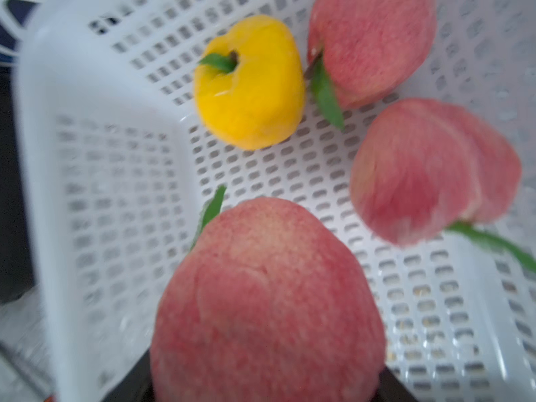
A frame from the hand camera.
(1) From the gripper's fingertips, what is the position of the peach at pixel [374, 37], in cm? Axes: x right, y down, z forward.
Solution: (5.8, -12.7, 2.1)
